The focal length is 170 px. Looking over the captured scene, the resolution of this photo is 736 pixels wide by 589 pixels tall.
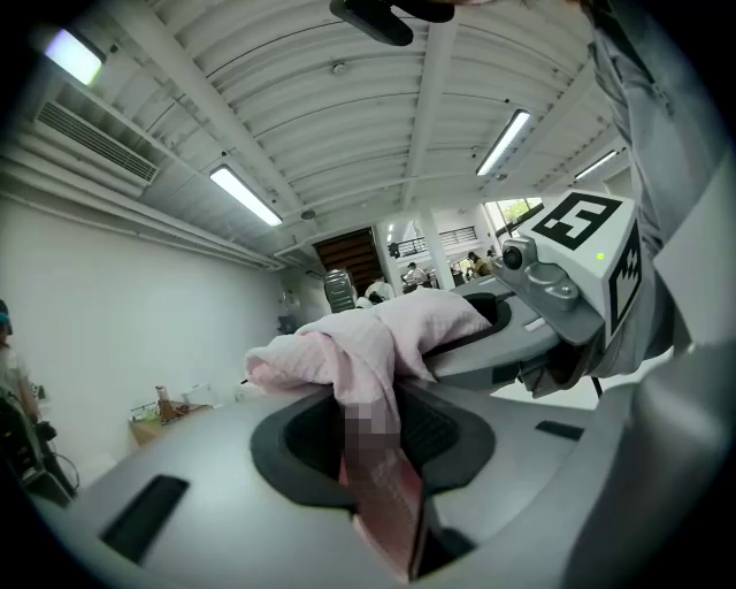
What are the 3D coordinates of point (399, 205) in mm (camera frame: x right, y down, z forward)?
(586, -1704, 3117)

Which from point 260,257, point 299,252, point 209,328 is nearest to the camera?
point 209,328

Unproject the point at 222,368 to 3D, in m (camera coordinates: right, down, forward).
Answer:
(-2.046, 1.051, 1.891)

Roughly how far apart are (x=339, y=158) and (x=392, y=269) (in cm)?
222.3

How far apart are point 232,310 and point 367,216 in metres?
2.879

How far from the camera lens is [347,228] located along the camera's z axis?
3.197m

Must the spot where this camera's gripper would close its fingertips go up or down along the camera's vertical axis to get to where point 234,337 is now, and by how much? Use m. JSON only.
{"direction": "down", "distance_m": 0.645}

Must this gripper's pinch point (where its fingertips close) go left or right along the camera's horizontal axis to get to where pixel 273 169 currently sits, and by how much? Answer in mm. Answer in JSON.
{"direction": "left", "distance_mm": 1071}

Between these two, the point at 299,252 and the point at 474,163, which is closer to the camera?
the point at 474,163

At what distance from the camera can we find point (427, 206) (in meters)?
3.135

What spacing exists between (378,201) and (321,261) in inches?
75.97

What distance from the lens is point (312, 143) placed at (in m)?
1.445

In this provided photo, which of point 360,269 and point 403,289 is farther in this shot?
point 360,269

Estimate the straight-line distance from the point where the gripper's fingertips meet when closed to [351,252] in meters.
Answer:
4.084

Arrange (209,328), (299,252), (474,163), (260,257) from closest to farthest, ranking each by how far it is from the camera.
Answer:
(209,328) → (474,163) → (260,257) → (299,252)

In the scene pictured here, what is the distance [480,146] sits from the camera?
1837mm

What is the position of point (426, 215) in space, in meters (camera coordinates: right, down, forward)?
(1.105, -1.518, 3.131)

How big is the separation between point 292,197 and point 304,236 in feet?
4.475

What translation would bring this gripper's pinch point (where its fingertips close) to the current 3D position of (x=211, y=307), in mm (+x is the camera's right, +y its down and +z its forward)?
(-2298, 152, 1895)

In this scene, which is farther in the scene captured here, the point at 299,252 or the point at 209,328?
the point at 299,252

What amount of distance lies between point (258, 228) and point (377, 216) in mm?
2161

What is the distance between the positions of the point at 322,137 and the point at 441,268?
2.697 metres

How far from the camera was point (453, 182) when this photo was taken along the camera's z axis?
108.74 inches

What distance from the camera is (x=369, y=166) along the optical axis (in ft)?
6.647

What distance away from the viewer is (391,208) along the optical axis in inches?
122.29

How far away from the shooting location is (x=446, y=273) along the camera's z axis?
303.5 cm

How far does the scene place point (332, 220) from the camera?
3.150 m
